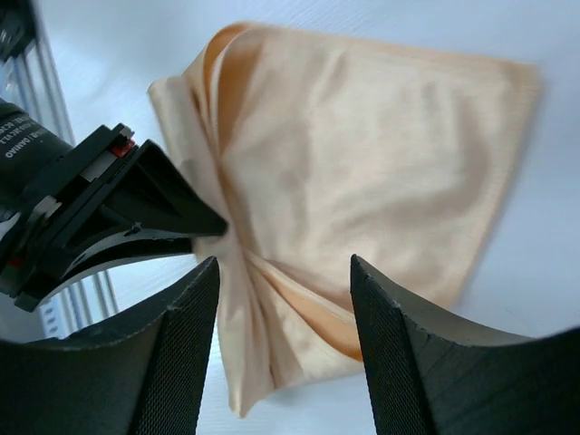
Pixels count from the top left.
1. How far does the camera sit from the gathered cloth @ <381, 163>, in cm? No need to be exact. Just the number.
22
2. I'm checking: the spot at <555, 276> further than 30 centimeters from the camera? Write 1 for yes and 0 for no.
0
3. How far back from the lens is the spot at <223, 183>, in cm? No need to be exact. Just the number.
28
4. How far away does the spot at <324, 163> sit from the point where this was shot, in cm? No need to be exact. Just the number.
23
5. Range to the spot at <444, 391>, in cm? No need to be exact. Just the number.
6
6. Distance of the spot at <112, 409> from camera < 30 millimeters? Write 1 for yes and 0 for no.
0
